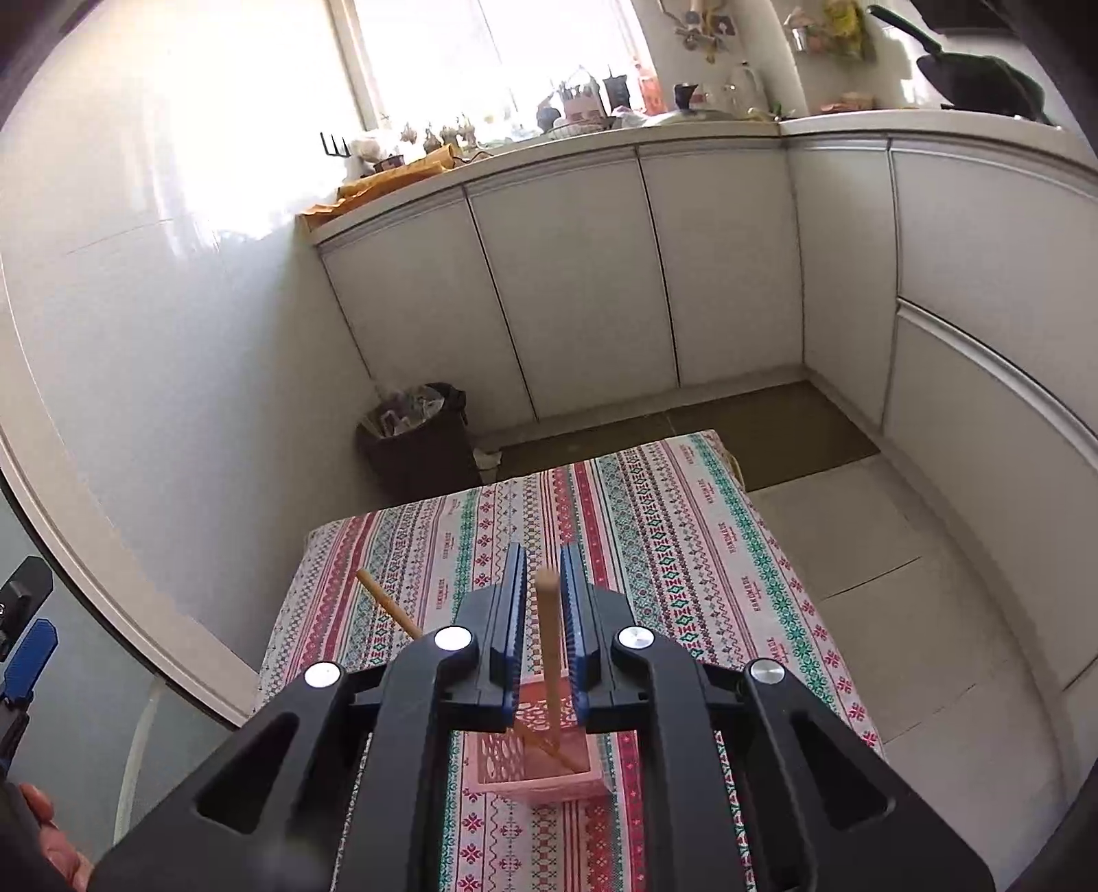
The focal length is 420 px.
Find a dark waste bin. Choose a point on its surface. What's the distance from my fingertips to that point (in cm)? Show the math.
Where the fingertips would meet: pixel (544, 570), depth ≈ 12.9 cm
Dark waste bin: pixel (429, 460), depth ≈ 92.3 cm
Ahead = object depth − fingertip depth = 92.3 − 12.9 = 79.4 cm
Right of the fingertips ≈ -25.1 cm
Down from the fingertips ≈ -2.3 cm
Distance = √(ahead² + right² + down²) = √(79.4² + (-25.1)² + (-2.3)²) = 83.3 cm
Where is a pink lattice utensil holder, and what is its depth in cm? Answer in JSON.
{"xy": [508, 769], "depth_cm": 23.3}
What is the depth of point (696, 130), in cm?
71.4
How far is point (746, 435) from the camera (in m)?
1.00
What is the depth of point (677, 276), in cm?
93.3
